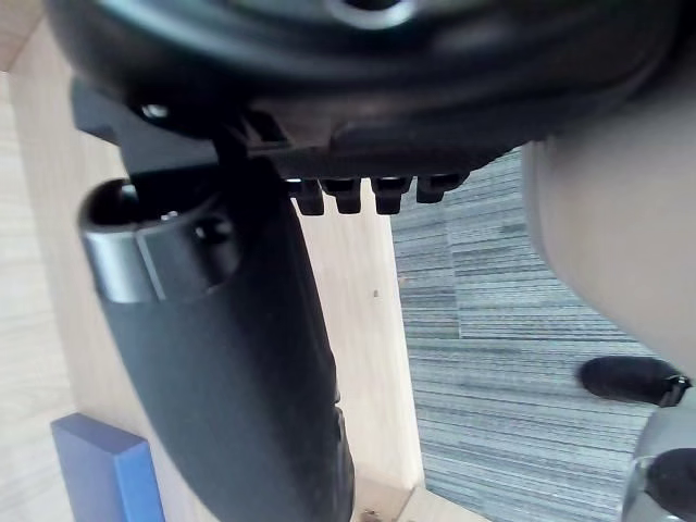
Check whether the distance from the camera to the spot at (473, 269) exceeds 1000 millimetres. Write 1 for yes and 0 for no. 0
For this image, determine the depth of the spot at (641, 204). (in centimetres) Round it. 6 centimetres
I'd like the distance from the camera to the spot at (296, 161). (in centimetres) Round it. 7 centimetres
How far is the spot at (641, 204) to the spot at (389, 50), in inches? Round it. 2 inches
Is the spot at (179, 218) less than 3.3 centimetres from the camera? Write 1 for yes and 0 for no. 0
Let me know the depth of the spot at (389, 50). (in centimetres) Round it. 4 centimetres
